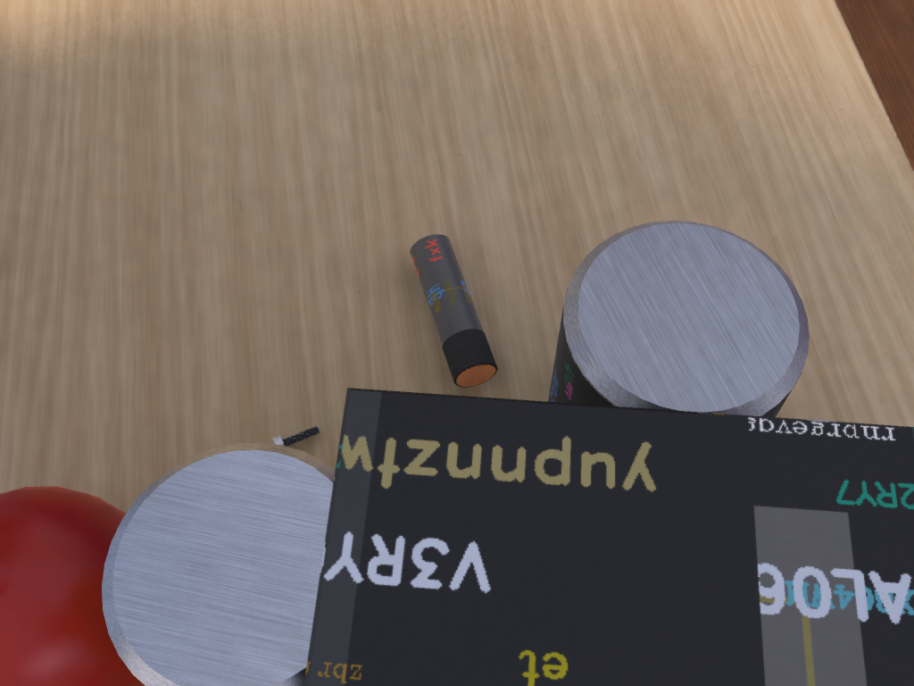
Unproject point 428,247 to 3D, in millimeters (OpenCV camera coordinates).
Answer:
(-12, -40, 438)

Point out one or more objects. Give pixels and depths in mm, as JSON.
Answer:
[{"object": "can", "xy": [220, 569], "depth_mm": 277}]

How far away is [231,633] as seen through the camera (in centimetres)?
26.9

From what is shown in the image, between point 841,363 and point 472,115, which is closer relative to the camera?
point 841,363

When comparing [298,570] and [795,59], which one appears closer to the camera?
[298,570]

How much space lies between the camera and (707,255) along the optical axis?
325mm

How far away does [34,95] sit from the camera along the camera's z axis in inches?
19.87

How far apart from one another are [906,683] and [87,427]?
0.34m

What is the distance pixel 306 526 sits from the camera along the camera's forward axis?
283 mm

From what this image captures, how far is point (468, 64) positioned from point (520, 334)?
0.15 m

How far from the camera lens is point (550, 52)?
51.7cm

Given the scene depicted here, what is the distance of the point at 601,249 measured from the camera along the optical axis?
328mm

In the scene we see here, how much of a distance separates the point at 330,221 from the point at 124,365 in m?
0.11

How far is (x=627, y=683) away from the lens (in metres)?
0.16

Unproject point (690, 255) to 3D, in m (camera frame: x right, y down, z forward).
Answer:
(0.072, -0.027, 0.325)

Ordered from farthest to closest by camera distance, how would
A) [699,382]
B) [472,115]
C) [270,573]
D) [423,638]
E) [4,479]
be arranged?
[472,115], [4,479], [699,382], [270,573], [423,638]

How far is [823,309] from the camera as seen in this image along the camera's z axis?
1.456ft

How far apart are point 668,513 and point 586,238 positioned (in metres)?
0.30
